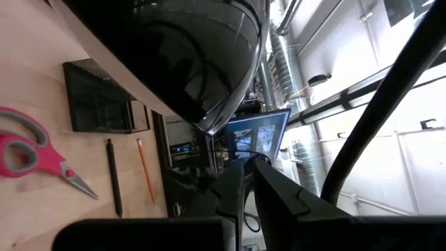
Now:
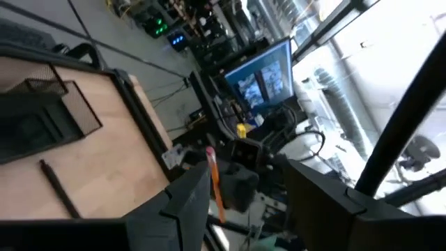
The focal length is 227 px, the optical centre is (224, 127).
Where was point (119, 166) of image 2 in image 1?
[142, 167]
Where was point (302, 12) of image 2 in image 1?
[296, 92]
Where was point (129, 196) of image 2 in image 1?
[143, 195]
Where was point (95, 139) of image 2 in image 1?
[134, 139]
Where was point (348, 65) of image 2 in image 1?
[324, 149]
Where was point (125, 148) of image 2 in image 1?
[147, 153]
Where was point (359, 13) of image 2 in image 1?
[343, 110]
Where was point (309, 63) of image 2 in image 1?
[291, 136]
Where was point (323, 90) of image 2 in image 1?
[297, 163]
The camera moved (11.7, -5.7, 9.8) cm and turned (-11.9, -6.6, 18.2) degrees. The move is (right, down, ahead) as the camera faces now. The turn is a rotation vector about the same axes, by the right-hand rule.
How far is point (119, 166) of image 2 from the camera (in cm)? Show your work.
Same point in image 1: (142, 167)
Lens distortion: small
Without the rotation = (142, 167) rotated by (11.9, 6.6, -18.2) degrees = (180, 138)
Disparity in x = 180 - 119 = 61 px
Pixels from centre = 180 - 224 = -44 px
Depth = (focal length * move right - pixels from centre * move ahead) / disparity = (227 * 11.7 - (-44) * 9.8) / 61 = (2655.9 - (-431.2)) / 61 = 3087.1 / 61 = 50.6 cm
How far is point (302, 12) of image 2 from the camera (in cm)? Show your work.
Same point in image 1: (296, 92)
Lens distortion: small
Without the rotation = (296, 92) rotated by (11.9, 6.6, -18.2) degrees = (307, 11)
Disparity in x = 307 - 302 = 5 px, too small to triangulate
Depth by eye ~ 412.4 cm
